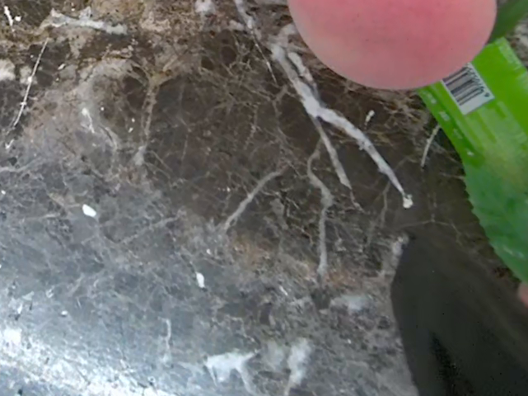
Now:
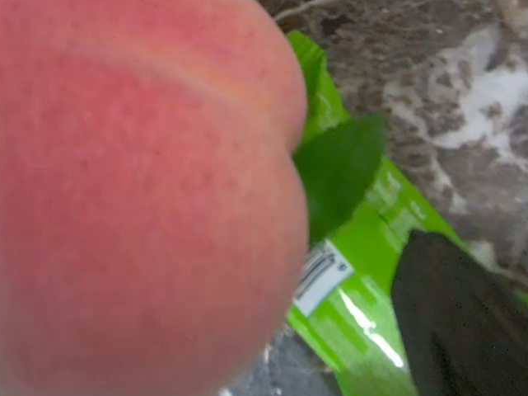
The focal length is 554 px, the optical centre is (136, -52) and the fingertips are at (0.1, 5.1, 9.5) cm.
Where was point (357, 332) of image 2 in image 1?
[492, 132]
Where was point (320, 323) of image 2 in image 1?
[470, 121]
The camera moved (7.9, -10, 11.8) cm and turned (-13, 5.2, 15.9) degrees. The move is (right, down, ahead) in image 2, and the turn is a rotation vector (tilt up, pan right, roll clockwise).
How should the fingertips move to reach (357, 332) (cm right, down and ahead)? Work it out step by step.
Same point in image 1: (492, 132)
Lens distortion: small
With the camera's turn undone = (492, 132) rotated by (13, -5.2, -15.9) degrees = (433, -92)
Disparity in y = -92 − 332 = -424 px
Pixels from centre = -92 − (-52) = -40 px
Depth = (focal length × move down − pixels from centre × move ahead) / disparity = (554 × (-10) − (-40) × 11.8) / (-424) = (-5540 − (-472)) / (-424) = -5068 / (-424) = 12.0 cm
Right of the camera ≈ 4.8 cm
Down from the camera ≈ 7.8 cm
Offset = (right, down, depth) − fingertips = (4.8, 7.8, 12.0) − (0.1, 5.1, 9.5) = (4.7, 2.7, 2.5) cm
Would closing now pinch that exact spot? no
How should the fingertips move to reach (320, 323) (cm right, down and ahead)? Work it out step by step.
Same point in image 1: (470, 121)
Lens distortion: small
With the camera's turn undone = (470, 121) rotated by (13, -5.2, -15.9) degrees = (413, -96)
Disparity in y = -96 − 323 = -419 px
Pixels from centre = -96 − (-52) = -44 px
Depth = (focal length × move down − pixels from centre × move ahead) / disparity = (554 × (-10) − (-44) × 11.8) / (-419) = (-5540 − (-519.2)) / (-419) = -5020.8 / (-419) = 12.0 cm
Right of the camera ≈ 4.0 cm
Down from the camera ≈ 7.6 cm
Offset = (right, down, depth) − fingertips = (4.0, 7.6, 12.0) − (0.1, 5.1, 9.5) = (3.9, 2.5, 2.5) cm
Would closing now pinch that exact spot? no
